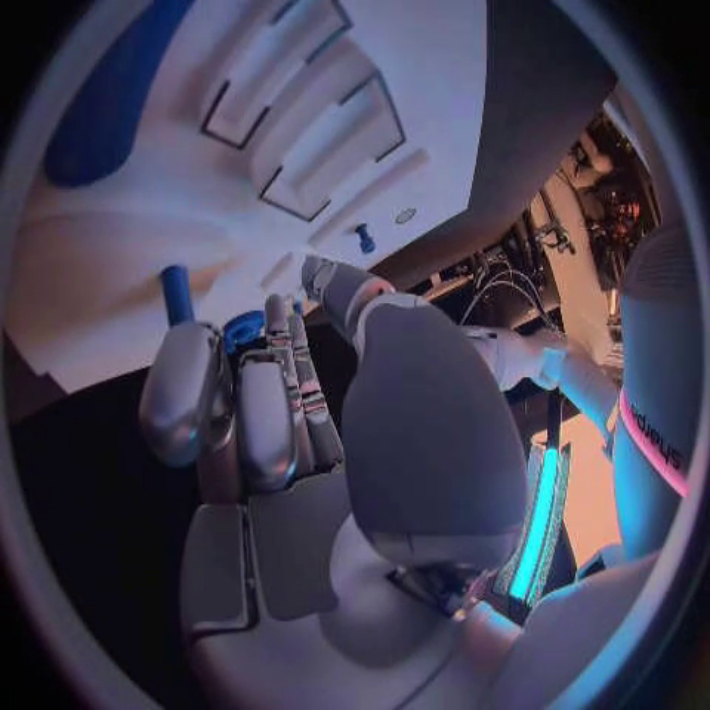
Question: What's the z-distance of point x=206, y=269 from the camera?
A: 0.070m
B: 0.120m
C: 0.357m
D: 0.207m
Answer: B

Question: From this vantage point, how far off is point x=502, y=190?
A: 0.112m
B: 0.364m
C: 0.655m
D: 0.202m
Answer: D

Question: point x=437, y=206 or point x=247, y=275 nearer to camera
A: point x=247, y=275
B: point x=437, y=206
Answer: A

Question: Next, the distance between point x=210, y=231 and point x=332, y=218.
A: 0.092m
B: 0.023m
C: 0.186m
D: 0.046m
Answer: A

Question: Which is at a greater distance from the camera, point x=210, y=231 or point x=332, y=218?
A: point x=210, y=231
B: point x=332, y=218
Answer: B

